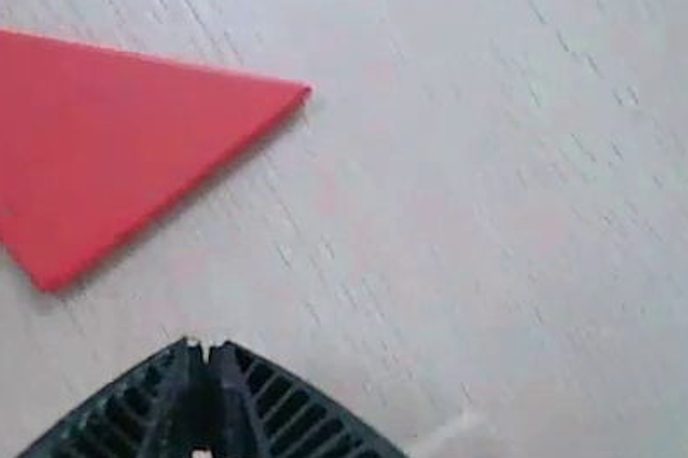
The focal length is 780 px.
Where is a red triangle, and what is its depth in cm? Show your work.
Position in the image: (64, 143)
Edges: (24, 270), (65, 41)
Size in pixels = √((65 − 24)² + (270 − 41)²) = 233 px
Actual size ≈ 4.9 cm
Depth = focal length × actual size ÷ size in pixels = 780 × 4.9 ÷ 233 = 16.4 cm
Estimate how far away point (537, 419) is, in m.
0.177
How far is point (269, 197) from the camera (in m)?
0.169
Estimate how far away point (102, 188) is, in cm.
16.4
